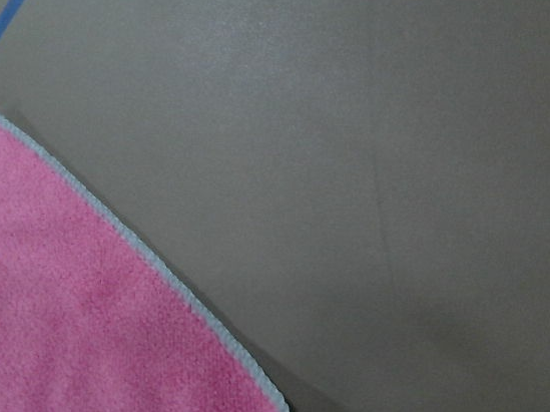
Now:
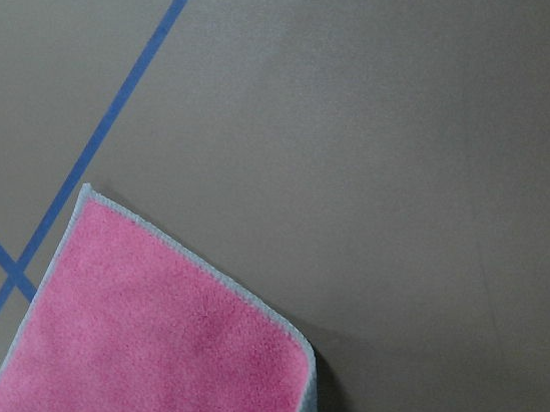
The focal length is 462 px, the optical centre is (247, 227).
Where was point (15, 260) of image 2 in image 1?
out of view
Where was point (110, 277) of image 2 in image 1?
[3, 214]
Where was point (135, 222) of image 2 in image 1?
[39, 154]
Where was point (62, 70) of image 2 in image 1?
out of view
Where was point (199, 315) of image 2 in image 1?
[94, 270]
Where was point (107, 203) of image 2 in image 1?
[11, 130]
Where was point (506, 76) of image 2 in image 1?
out of view
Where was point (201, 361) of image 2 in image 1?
[88, 319]
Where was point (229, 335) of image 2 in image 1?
[123, 294]
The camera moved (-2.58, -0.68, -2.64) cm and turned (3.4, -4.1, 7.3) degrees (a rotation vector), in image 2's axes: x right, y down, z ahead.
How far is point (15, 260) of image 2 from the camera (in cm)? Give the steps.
Same point in image 1: out of view, so can't triangulate
Depth ≈ 31.1 cm
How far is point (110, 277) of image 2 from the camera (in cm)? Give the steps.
Same point in image 1: (3, 214)
Lens distortion: small
With the camera's turn undone = (3, 214) rotated by (-3.4, 4.1, -7.3) degrees = (45, 269)
Disparity in x = 45 − 110 = -65 px
Pixels from centre = 45 − 247 = -202 px
Depth = (focal length × move right − pixels from centre × move ahead) / disparity = (462 × (-2.58) − (-202) × (-2.64)) / (-65) = (-1191.96 − 533.28) / (-65) = -1725.24 / (-65) = 26.5 cm
